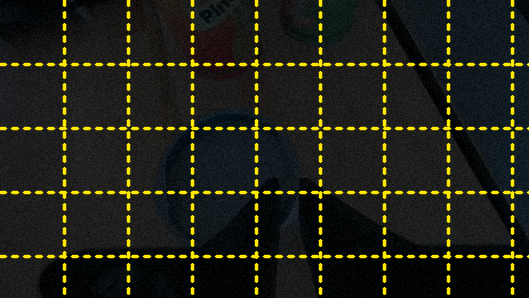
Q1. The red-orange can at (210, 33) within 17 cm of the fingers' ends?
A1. Yes

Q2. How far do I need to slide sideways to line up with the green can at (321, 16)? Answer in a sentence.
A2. The left-right offset of the green can at (321, 16) with respect to the end effector is 3.5 cm to the right.

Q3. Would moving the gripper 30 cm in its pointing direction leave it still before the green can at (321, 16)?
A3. No

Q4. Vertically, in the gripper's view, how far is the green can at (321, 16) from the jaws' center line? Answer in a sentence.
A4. For the arm to point straight at the green can at (321, 16), its up/down shift in the gripper's own frame is 7.8 cm up.

